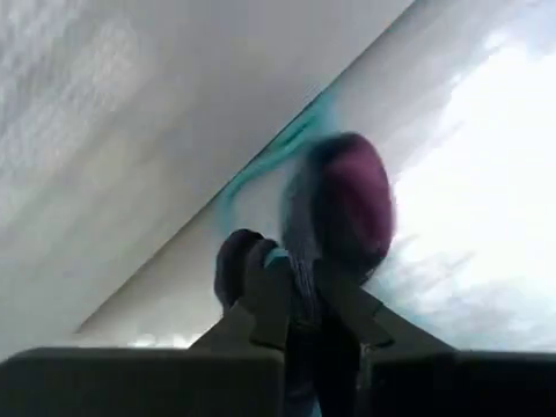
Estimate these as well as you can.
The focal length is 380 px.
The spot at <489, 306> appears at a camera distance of 16.7 cm.
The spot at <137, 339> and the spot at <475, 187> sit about 18.7 cm from each other.
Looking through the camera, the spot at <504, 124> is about 17.9 cm away.
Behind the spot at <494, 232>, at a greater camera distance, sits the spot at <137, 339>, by 2.7 cm.
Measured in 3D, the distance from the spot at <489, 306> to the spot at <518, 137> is 7.7 cm.
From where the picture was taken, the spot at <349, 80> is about 19.9 cm away.
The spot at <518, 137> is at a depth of 17.7 cm.
